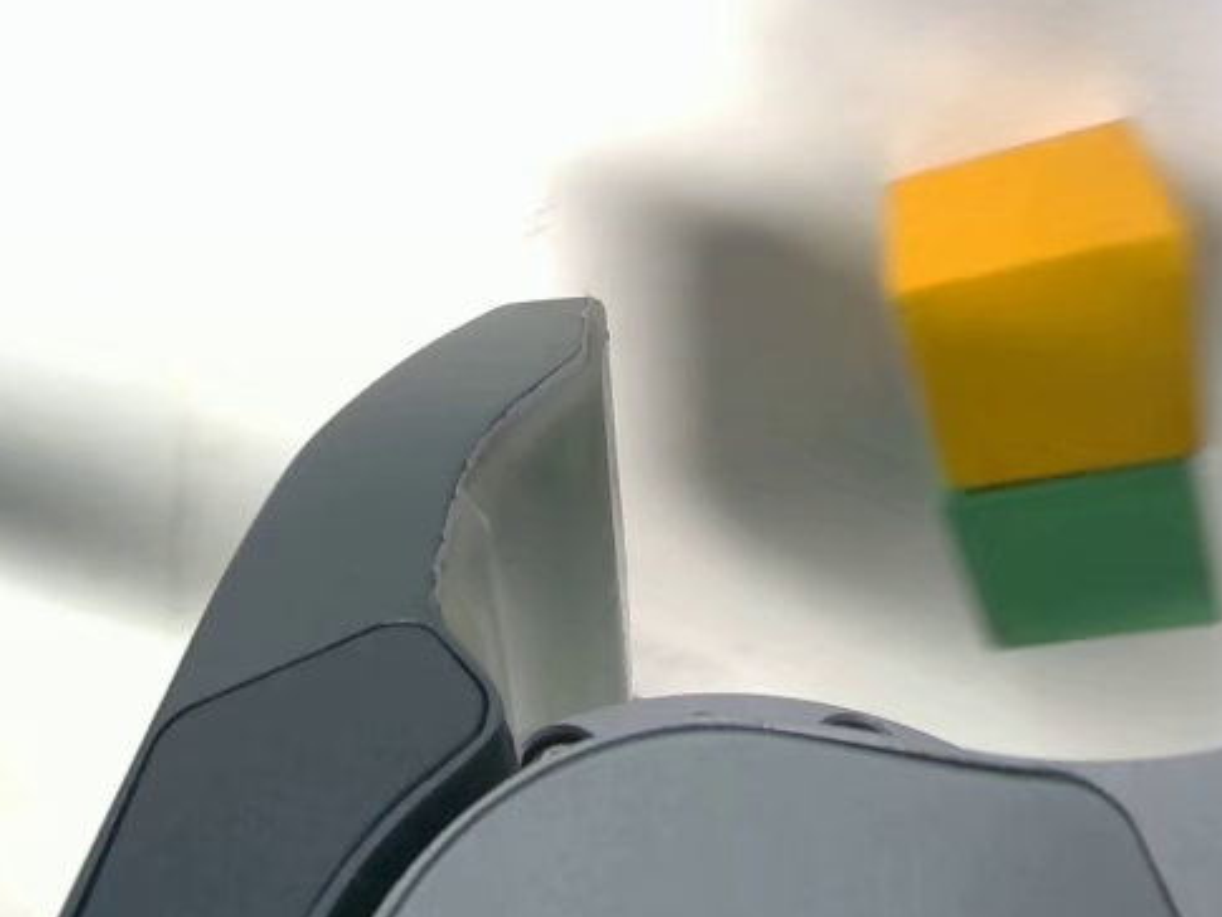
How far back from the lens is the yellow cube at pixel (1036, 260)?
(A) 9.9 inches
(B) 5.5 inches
B
